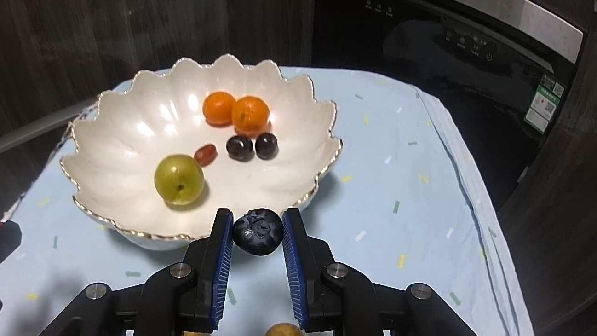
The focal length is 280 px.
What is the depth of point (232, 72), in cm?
38.5
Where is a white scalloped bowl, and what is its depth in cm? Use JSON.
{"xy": [124, 127], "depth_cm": 33.4}
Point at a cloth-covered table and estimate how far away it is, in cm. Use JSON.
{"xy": [413, 192], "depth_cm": 27.1}
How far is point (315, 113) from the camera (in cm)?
30.7
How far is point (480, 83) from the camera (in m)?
0.36
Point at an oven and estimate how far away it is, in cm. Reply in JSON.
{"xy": [436, 43], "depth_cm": 41.0}
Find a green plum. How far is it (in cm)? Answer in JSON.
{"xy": [178, 179], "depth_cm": 24.6}
